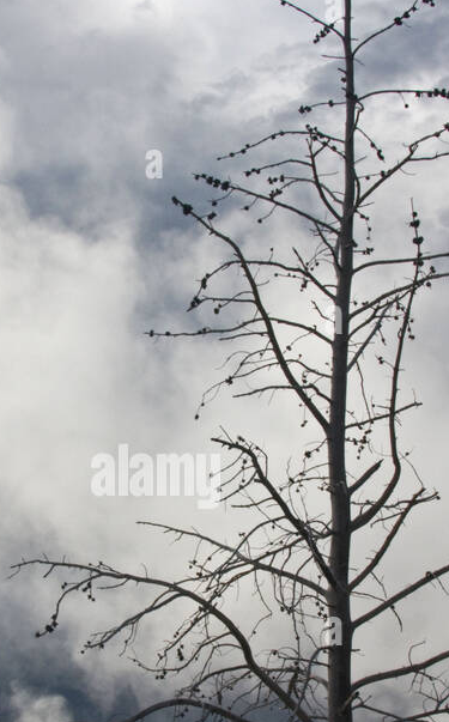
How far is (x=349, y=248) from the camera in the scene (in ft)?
32.1

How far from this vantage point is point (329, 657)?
919 centimetres

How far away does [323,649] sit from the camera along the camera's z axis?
8.39 m

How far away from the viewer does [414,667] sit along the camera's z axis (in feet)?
29.9

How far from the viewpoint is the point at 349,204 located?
991 cm

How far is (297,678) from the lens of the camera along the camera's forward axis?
9.07 metres

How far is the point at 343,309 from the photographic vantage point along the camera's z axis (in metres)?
9.77
